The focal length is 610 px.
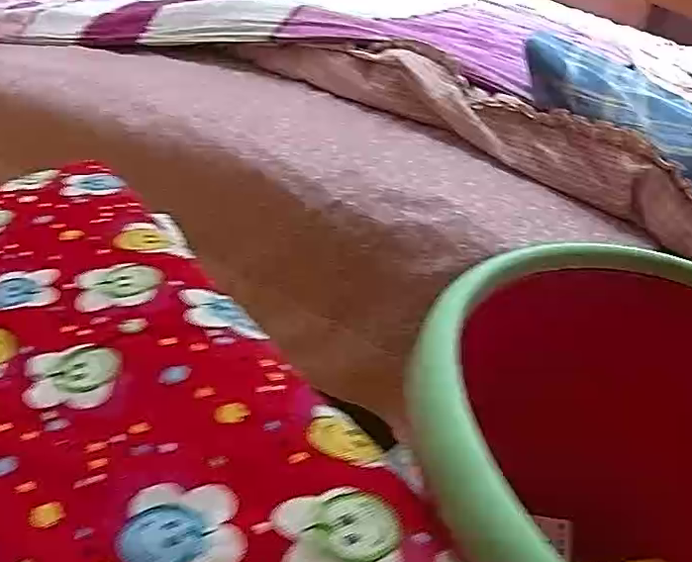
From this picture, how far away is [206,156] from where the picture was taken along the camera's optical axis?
2.335 feet

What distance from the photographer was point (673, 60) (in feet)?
4.561

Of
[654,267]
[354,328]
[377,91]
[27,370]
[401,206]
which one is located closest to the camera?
[27,370]

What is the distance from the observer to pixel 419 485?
0.622 ft

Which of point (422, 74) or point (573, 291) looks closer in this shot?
point (573, 291)

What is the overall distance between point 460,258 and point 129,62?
2.250 feet

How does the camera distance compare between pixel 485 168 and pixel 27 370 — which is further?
pixel 485 168

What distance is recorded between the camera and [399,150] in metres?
0.681

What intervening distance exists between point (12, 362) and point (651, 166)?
55.9 cm

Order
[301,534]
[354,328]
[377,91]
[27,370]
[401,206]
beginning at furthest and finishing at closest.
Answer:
[377,91], [354,328], [401,206], [27,370], [301,534]

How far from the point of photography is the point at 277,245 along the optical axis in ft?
2.240

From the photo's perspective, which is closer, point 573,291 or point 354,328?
point 573,291

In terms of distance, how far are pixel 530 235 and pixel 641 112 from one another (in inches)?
7.88

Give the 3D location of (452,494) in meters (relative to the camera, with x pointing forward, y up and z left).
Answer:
(0.169, -0.062, -0.032)

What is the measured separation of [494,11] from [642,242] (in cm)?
105.7

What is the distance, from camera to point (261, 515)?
0.174 metres

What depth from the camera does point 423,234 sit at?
592 mm

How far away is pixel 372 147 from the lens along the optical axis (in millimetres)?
685

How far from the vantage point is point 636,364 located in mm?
325

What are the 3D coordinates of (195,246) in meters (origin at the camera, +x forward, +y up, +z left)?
(0.763, 0.048, 0.190)

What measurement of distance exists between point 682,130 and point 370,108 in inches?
15.11

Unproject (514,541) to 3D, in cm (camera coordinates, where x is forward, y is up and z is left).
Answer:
(15.2, -7.0, -4.7)

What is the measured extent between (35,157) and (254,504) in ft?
3.081
